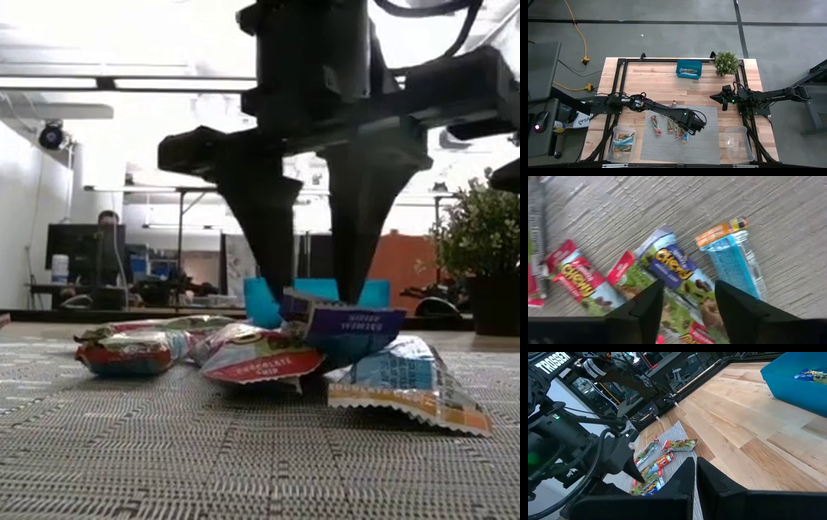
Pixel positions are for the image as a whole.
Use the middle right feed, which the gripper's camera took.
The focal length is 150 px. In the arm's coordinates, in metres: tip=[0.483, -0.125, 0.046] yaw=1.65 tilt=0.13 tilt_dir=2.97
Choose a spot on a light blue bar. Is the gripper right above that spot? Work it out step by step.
Light blue bar: at (733, 264)
Going straight down, the gripper lands at: (690, 279)
Error right in the image ≈ 0.036 m
Error up in the image ≈ 0.012 m
Image right, in the arm's axes = (cos(yaw), sin(yaw)) = (cos(1.65), sin(1.65)) = (-0.079, 0.997)
Image up, in the arm's axes = (-sin(yaw), cos(yaw)) = (-0.997, -0.079)
Move = error right · image right + error up · image up = 0.036 · (-0.079, 0.997) + 0.012 · (-0.997, -0.079) = (-0.015, 0.035) m
Target = tip + move = (0.483, -0.125) + (-0.015, 0.035) = (0.468, -0.090) m
Length of the move = √((-0.015)² + 0.035²) = 0.038 m
Lined up (within 0.02 m)? 0.038 ≥ 0.02, so no
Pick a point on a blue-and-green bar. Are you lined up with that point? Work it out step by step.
Blue-and-green bar: at (677, 267)
Going straight down, the gripper lands at: (690, 279)
Error right in the image ≈ -0.010 m
Error up in the image ≈ 0.010 m
Image right, in the arm's axes = (cos(yaw), sin(yaw)) = (cos(1.65), sin(1.65)) = (-0.079, 0.997)
Image up, in the arm's axes = (-sin(yaw), cos(yaw)) = (-0.997, -0.079)
Move = error right · image right + error up · image up = -0.010 · (-0.079, 0.997) + 0.010 · (-0.997, -0.079) = (-0.009, -0.011) m
Target = tip + move = (0.483, -0.125) + (-0.009, -0.011) = (0.474, -0.136) m
Length of the move = √((-0.009)² + (-0.011)²) = 0.014 m
Lined up (within 0.02 m)? 0.014 < 0.02, so yes
